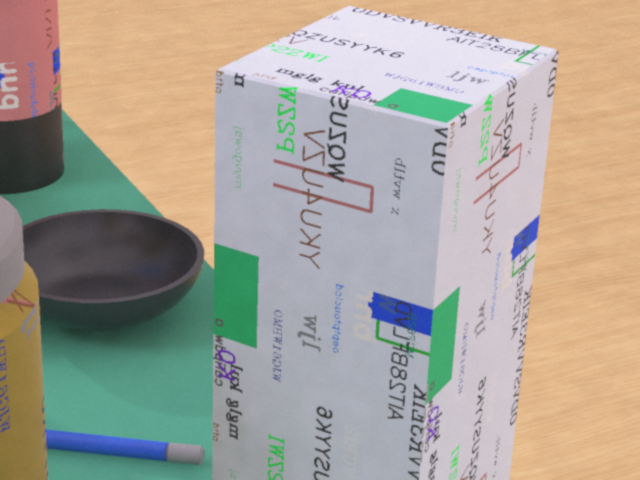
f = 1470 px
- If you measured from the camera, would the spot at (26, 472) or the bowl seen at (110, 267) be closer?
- The spot at (26, 472)
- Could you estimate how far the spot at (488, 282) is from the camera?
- About 38.7 cm
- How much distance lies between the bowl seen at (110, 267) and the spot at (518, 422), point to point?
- About 141.4 cm
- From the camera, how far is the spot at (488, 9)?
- About 373.1 cm
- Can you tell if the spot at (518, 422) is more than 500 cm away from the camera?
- No
